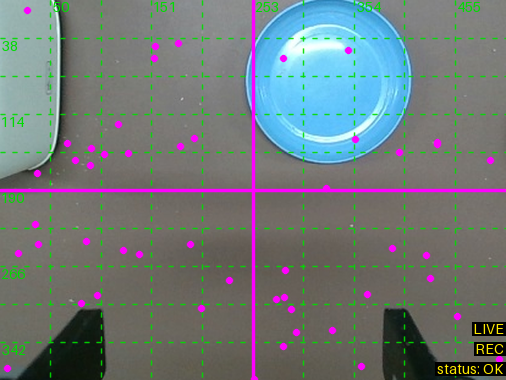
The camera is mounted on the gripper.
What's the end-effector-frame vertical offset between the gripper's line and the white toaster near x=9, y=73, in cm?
10.0 cm up
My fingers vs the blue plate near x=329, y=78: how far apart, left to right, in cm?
7.6 cm to the right
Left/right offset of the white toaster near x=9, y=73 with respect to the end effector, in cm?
24.9 cm to the left
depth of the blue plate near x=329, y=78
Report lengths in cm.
around 58.5 cm
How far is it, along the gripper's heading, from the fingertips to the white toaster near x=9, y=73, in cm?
around 30.2 cm
